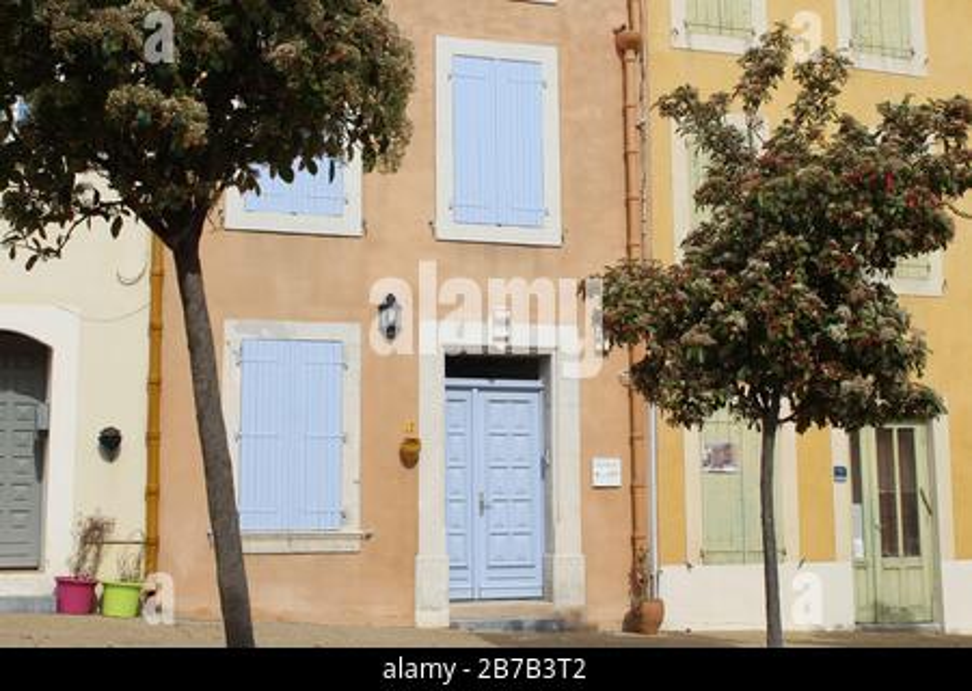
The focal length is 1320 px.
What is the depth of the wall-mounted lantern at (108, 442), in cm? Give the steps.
Endpoints: (109, 426), (109, 461)
Actual size ≈ 28.7 cm
Size in the image = 461 - 426 = 35 px
Depth = focal length × actual size / size in the image = 1320 × 28.7 / 35 = 1082.4 cm
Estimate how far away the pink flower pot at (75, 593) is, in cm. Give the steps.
Endpoints: (54, 595), (96, 595)
Actual size ≈ 32.8 cm
Size in the image = 96 - 54 = 42 px
Depth = focal length × actual size / size in the image = 1320 × 32.8 / 42 = 1030.9 cm
